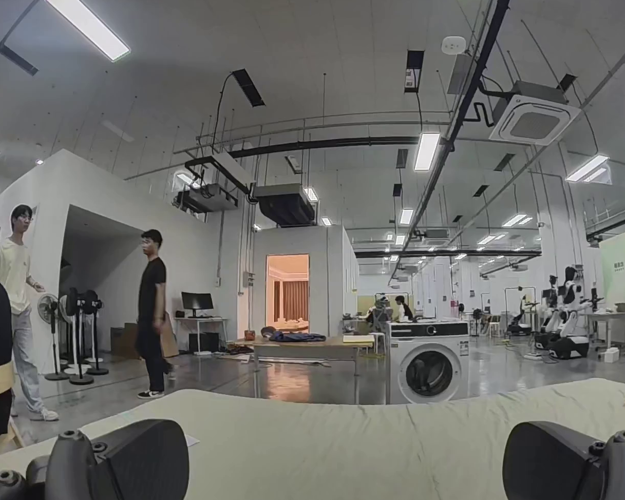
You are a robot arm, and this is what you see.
Input: Need depth of the surface at (328, 309) from the camera.
Output: 6.90 meters
Input: Can you tell if the surface at (258, 46) is closer to the camera than the surface at (243, 135)? (yes/no)
Output: Yes
Input: How far from the camera would you say the surface at (110, 147) is?
Output: 6.82 meters
Input: What's nearer the camera in this picture, the surface at (243, 242) or the surface at (318, 188)?
Output: The surface at (243, 242)
Input: What is the distance between the camera and the surface at (462, 203)?
Output: 9.55 meters
